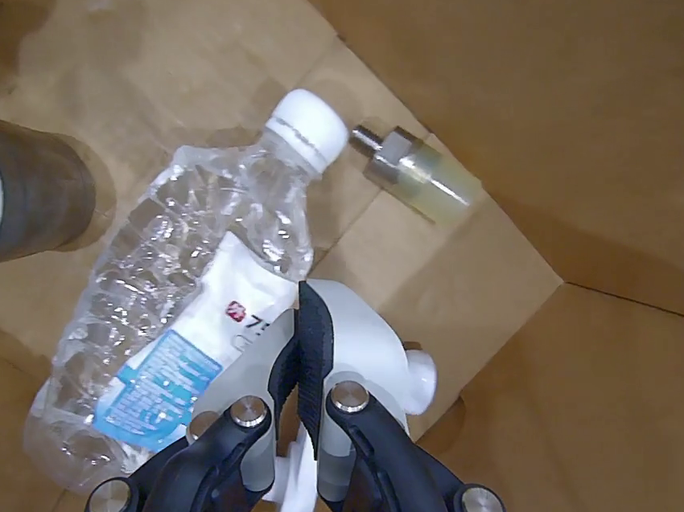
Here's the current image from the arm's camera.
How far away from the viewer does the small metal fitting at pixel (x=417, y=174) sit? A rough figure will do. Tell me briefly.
The small metal fitting at pixel (x=417, y=174) sits 16 cm from the camera.
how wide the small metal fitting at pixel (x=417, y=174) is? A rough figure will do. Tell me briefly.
Width-wise, the small metal fitting at pixel (x=417, y=174) comes in at 3 cm.
